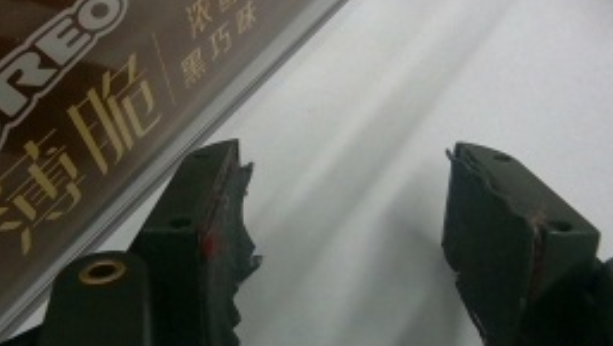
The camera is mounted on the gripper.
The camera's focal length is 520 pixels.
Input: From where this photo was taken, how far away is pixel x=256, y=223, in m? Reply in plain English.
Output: Pixel x=256, y=223 sits 0.115 metres from the camera.
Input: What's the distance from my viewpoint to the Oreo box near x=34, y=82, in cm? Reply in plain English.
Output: Measured from the camera, the Oreo box near x=34, y=82 is 7.4 centimetres away.
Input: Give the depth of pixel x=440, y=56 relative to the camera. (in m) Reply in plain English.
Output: The distance from the camera to pixel x=440, y=56 is 0.141 metres.
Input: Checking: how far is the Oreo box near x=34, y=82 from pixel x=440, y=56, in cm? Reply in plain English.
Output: The distance of the Oreo box near x=34, y=82 from pixel x=440, y=56 is about 10.2 centimetres.
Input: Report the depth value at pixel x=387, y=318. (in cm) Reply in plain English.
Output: The distance between the lens and pixel x=387, y=318 is 10.6 centimetres.
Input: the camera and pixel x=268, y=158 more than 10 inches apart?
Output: no
